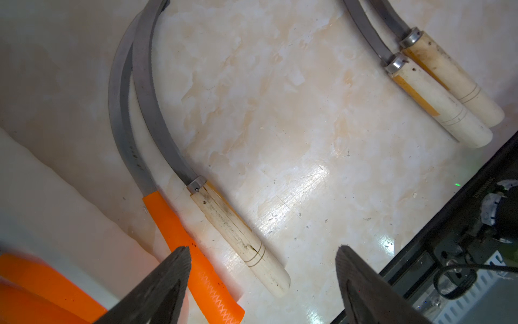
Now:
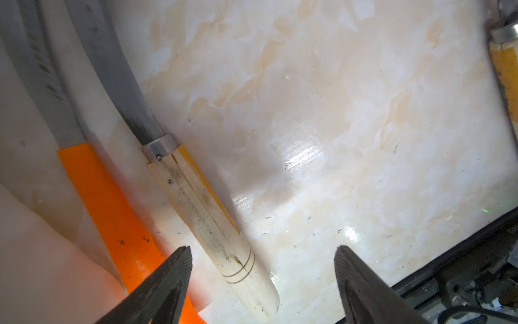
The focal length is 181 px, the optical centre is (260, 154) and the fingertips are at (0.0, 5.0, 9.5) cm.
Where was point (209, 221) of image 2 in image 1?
[230, 223]
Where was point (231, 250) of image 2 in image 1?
[247, 241]
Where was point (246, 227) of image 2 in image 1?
[257, 229]
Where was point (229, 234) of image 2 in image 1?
[244, 230]
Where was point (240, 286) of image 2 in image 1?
[258, 267]
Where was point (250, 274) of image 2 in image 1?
[263, 258]
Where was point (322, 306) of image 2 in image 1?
[332, 288]
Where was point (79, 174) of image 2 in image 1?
[155, 209]
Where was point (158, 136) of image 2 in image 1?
[194, 178]
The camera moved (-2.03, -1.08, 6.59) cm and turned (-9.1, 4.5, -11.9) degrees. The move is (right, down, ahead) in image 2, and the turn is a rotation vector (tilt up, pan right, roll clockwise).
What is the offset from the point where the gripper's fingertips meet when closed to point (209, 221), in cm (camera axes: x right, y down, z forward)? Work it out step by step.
Same point in image 1: (230, 223)
Lens distortion: small
Corrected for the turn = (230, 223) rotated by (9.1, -4.5, 11.9) degrees = (206, 184)
Disparity in y = 184 - 221 = -37 px
Pixels from centre = 184 - 154 = 30 px
Depth = (focal length * move down - pixels from centre * move ahead) / disparity = (181 * (-1.08) - 30 * 6.59) / (-37) = (-195.48 - 197.7) / (-37) = -393.18 / (-37) = 10.6 cm
Right of the camera ~ -3.0 cm
Down from the camera ~ 3.7 cm
Offset = (right, down, depth) - fingertips = (-3.0, 3.7, 10.6) - (0.0, 5.0, 9.5) = (-3.0, -1.3, 1.1) cm
If I closed now, would that point be between the fingertips? no
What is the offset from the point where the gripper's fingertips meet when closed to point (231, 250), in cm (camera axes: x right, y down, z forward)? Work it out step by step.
Same point in image 1: (247, 241)
Lens distortion: small
Corrected for the turn = (247, 241) rotated by (9.1, -4.5, 11.9) degrees = (220, 203)
Disparity in y = 203 - 250 = -47 px
Pixels from centre = 203 - 154 = 49 px
Depth = (focal length * move down - pixels from centre * move ahead) / disparity = (181 * (-1.08) - 49 * 6.59) / (-47) = (-195.48 - 322.91) / (-47) = -518.39 / (-47) = 11.0 cm
Right of the camera ~ -1.8 cm
Down from the camera ~ 5.4 cm
Offset = (right, down, depth) - fingertips = (-1.8, 5.4, 11.0) - (0.0, 5.0, 9.5) = (-1.8, 0.4, 1.5) cm
If I closed now, would that point be between the fingertips? maybe
